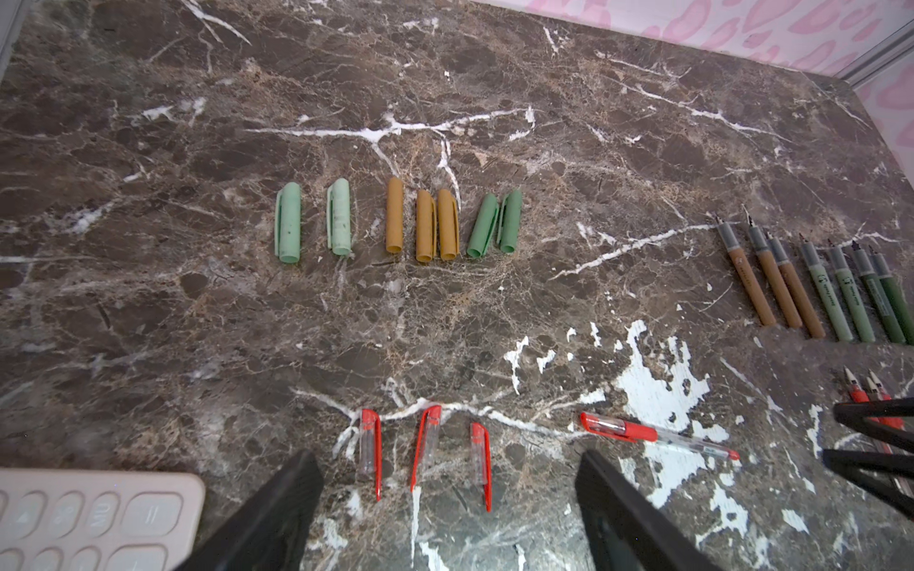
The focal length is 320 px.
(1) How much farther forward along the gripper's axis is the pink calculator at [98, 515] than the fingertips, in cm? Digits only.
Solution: 3.0
